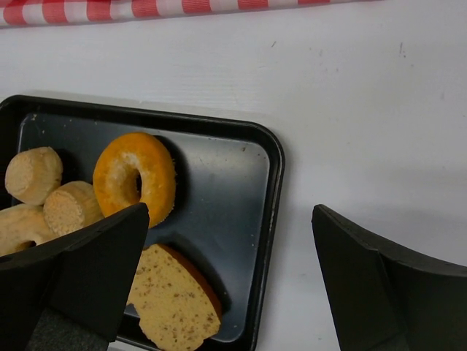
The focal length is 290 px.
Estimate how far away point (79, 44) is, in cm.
32.9
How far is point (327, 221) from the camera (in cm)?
12.3
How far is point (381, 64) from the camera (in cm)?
25.9
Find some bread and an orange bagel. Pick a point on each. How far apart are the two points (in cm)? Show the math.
Bread: at (177, 306), depth ≈ 27.8 cm
Orange bagel: at (135, 153), depth ≈ 27.5 cm
Offset across the image ≈ 15.4 cm
Depth offset = 27.8 - 27.5 = 0.3 cm
Straight-line distance = sqrt(offset across the image^2 + depth offset^2) = sqrt(15.4^2 + 0.3^2) = 15.4 cm
